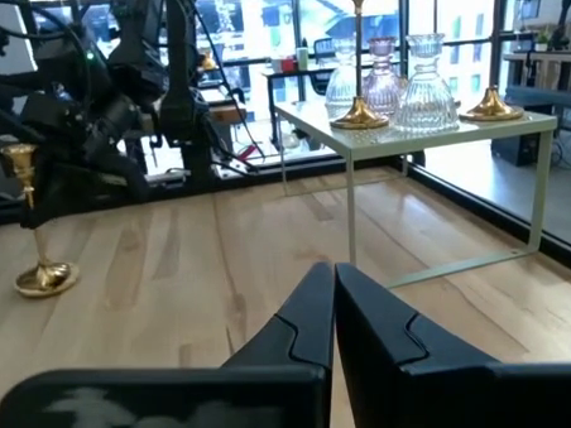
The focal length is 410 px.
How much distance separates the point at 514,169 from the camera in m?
3.177

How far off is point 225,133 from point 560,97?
3.360 metres

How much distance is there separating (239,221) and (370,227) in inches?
7.71

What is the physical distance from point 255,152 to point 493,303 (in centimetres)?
59.0

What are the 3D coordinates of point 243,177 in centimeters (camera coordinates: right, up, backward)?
(-7.7, 6.7, -76.1)

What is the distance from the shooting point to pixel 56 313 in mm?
437

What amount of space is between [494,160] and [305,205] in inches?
130.20

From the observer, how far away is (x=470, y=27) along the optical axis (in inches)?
133.85

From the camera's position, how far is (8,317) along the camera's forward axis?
17.35 inches

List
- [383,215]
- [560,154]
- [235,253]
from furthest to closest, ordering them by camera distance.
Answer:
[560,154] → [383,215] → [235,253]

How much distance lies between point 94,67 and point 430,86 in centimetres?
37.7

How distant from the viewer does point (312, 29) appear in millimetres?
3368

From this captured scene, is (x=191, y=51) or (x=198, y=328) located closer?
(x=198, y=328)

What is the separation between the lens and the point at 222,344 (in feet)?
1.209

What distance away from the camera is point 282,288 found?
442mm

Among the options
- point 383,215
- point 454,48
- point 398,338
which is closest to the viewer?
point 398,338

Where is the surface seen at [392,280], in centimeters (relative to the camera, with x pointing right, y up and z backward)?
(11.4, -7.1, -43.5)

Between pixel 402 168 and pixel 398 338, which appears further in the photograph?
pixel 402 168

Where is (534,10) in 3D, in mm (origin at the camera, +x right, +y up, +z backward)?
(1942, 1582, -3099)

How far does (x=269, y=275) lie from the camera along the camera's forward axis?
469 mm

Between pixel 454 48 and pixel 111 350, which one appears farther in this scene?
pixel 454 48

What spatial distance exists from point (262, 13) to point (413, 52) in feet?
10.425

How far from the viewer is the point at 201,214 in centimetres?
66.4
